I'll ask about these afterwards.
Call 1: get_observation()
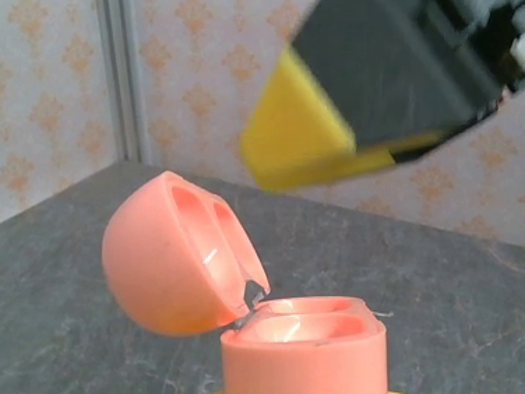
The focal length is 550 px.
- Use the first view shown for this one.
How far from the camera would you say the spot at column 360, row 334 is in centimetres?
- The depth is 6.5 centimetres.
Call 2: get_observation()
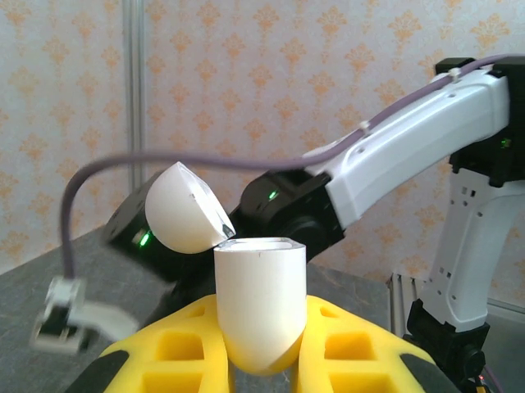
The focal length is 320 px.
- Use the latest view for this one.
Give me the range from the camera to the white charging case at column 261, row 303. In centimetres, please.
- 6.6 centimetres.
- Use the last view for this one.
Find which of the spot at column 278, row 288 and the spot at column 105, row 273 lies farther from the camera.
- I think the spot at column 105, row 273.
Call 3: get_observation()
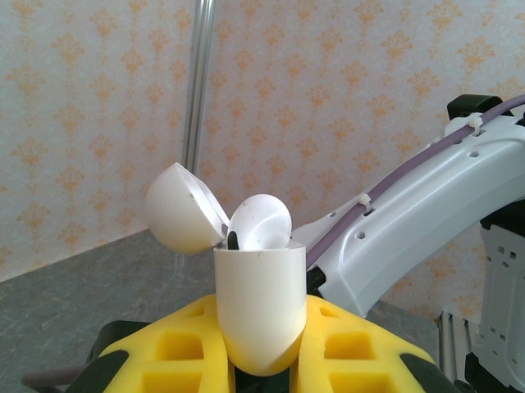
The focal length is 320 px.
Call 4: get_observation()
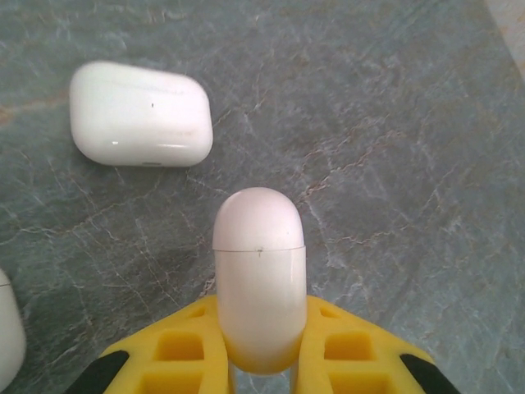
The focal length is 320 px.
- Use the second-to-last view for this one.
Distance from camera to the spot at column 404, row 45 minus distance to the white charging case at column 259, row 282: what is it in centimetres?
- Something like 58.3 centimetres.
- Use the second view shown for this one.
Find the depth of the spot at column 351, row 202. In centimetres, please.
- About 25.2 centimetres from the camera.
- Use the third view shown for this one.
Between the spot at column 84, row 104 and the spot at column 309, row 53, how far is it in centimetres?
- 49.7 centimetres or so.
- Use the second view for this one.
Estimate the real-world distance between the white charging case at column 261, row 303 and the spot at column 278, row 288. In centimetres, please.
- About 0.5 centimetres, straight-line.
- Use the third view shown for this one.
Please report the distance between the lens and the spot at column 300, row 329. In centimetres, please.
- Roughly 7.0 centimetres from the viewpoint.
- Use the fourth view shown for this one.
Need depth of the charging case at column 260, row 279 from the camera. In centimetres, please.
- Somewhere near 6.6 centimetres.
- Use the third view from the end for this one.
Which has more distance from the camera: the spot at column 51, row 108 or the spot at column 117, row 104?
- That's the spot at column 117, row 104.
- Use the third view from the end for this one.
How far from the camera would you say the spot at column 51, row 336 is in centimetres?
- Roughly 22.8 centimetres.
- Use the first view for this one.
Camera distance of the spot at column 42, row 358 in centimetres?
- Somewhere near 47.8 centimetres.
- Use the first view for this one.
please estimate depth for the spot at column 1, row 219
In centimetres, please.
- 73.2 centimetres or so.
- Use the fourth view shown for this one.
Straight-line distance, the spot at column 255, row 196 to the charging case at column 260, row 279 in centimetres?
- I get 1.9 centimetres.
